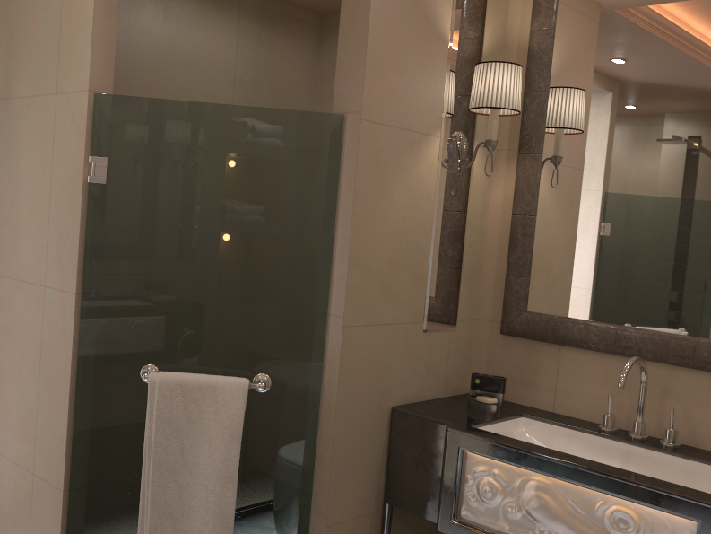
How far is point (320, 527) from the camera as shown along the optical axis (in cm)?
252

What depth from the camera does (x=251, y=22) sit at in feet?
12.1

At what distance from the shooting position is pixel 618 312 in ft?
8.78

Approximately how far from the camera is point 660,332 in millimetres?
2582

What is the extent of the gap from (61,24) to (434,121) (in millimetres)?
1266

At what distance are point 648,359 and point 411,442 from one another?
0.80m

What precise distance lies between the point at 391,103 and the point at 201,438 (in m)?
1.20

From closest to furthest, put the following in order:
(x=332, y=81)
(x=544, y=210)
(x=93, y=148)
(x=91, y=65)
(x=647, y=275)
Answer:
1. (x=91, y=65)
2. (x=647, y=275)
3. (x=544, y=210)
4. (x=332, y=81)
5. (x=93, y=148)

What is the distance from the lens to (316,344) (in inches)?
193

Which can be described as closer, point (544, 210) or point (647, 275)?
point (647, 275)

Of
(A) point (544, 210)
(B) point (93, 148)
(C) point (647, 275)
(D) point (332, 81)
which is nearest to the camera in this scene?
(C) point (647, 275)

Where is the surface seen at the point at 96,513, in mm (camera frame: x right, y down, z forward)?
(-1751, 1667, 5282)

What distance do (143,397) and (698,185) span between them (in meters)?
4.05

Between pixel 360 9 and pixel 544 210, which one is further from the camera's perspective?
pixel 544 210

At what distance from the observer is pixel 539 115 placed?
2860 millimetres

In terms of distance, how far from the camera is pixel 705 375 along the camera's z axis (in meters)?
2.51

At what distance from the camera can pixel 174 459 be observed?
2.42 m

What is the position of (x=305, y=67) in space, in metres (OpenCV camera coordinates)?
(-0.25, -0.99, 3.97)

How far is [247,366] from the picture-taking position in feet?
18.3

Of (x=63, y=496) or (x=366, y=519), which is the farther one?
(x=366, y=519)

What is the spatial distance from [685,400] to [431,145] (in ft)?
3.77

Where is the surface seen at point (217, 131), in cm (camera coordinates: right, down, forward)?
(-103, -101, 587)

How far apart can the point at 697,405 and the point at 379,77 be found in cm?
142
